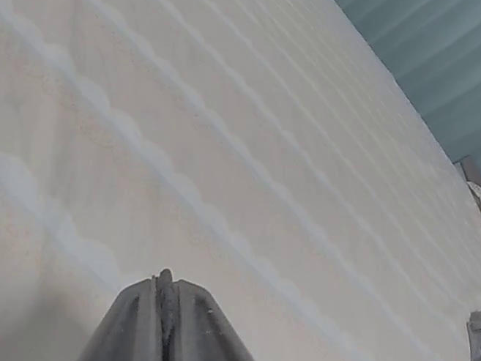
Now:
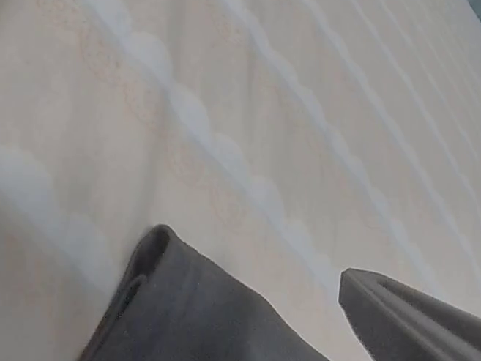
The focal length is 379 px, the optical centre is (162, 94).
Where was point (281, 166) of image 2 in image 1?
out of view
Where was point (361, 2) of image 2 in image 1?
[228, 111]
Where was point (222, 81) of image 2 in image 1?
out of view
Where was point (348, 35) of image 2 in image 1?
[204, 167]
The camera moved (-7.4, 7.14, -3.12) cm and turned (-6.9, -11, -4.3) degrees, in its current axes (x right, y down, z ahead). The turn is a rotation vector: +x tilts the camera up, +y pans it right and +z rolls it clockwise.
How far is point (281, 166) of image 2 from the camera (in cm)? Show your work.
In image 1: out of view, so can't triangulate
Estimated depth ≈ 18.6 cm
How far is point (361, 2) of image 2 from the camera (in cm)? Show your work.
In image 1: (228, 111)
Lens distortion: too large to triangulate
Estimated depth ≈ 33.2 cm
